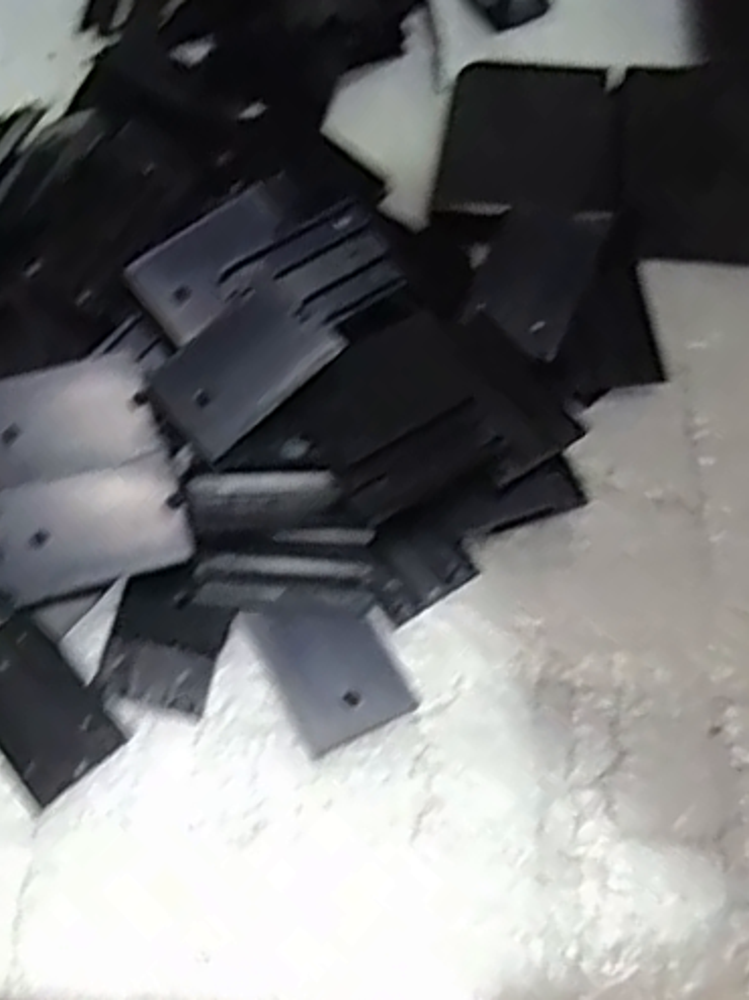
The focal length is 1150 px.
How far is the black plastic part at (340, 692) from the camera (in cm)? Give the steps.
Endpoints: (266, 608), (336, 748)
Actual size ≈ 4.8 cm
Size in the image = sqrt((336 - 266)^2 + (748 - 608)^2) = 157 px
Depth = focal length * actual size / size in the image = 1150 * 4.8 / 157 = 35.2 cm
